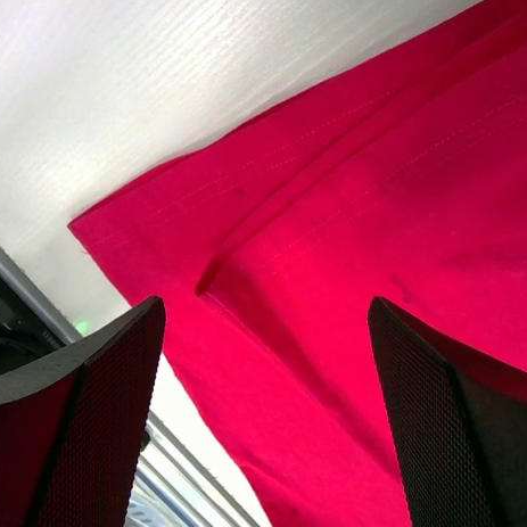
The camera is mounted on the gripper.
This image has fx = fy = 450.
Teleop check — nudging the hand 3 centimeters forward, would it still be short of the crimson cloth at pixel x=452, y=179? Yes
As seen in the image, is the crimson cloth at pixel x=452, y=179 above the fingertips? Yes
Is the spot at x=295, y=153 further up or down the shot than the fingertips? Up
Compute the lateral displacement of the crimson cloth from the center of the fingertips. Right: 7.0 centimeters
